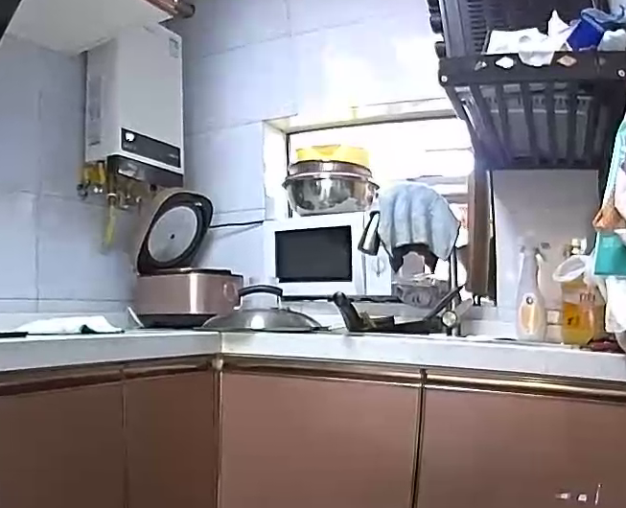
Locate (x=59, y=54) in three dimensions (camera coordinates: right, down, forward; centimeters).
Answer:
(-70.4, -64.0, 160.6)

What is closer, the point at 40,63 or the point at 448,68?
the point at 448,68

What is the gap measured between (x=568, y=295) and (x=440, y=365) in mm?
571

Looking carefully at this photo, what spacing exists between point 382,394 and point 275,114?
1.119 m

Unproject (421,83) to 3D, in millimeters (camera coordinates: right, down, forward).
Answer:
(350, -527, 1755)

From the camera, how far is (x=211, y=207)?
6.095 ft

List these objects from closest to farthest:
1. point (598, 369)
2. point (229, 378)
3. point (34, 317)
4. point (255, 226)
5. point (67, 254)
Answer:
point (598, 369), point (229, 378), point (34, 317), point (67, 254), point (255, 226)

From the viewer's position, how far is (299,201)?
1825mm

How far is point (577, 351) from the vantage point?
966 mm

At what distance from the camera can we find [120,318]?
1.701m

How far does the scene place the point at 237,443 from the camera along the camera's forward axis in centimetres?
120.7

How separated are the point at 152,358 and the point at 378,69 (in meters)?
1.209

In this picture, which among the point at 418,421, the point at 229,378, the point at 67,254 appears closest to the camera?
the point at 418,421

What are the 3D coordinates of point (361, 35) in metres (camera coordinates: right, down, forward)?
(0.191, -0.708, 1.832)

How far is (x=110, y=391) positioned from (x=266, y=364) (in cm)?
36.4

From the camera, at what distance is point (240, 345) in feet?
4.019

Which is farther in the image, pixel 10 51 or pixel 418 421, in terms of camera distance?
pixel 10 51

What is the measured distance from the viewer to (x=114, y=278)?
5.712 feet

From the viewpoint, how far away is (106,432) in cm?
91.5

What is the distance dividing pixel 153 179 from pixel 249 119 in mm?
390

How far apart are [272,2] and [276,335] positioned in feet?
4.263

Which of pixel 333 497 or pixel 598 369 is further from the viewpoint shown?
pixel 333 497

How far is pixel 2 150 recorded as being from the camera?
1.393 metres
